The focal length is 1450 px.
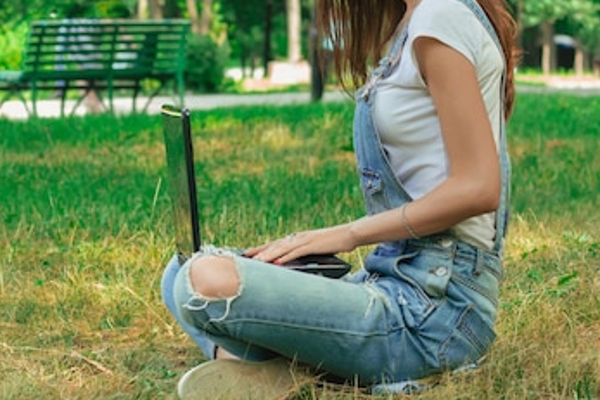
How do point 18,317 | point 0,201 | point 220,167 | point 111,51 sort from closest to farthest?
1. point 18,317
2. point 0,201
3. point 220,167
4. point 111,51

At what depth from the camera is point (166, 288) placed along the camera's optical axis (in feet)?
11.9

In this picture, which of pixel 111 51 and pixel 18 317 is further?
pixel 111 51

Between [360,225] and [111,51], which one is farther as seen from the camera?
[111,51]

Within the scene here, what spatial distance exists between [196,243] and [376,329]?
480 mm

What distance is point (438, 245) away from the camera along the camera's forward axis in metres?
3.47

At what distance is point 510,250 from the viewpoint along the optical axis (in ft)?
19.4

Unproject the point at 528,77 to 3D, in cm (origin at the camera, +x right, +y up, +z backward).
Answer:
(527, 284, -3346)

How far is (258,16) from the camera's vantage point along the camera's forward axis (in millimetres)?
48579

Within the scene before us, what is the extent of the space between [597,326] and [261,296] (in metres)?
1.50

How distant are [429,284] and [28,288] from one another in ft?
7.22

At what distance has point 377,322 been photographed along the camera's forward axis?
3420 millimetres

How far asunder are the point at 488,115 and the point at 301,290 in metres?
0.59

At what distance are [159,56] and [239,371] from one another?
42.9ft

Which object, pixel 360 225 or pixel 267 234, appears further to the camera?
pixel 267 234

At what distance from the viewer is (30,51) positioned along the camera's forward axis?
1489cm

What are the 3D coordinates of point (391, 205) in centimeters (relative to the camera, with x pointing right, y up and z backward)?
(22, -1, -350)

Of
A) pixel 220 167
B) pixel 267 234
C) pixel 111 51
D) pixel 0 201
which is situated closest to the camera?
pixel 267 234

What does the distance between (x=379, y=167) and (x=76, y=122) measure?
8.56 m

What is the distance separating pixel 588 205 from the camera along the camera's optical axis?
7.00m

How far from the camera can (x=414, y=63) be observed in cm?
339

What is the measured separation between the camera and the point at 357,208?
277 inches

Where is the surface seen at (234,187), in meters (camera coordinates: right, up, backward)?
(-0.36, 0.07, -7.81)
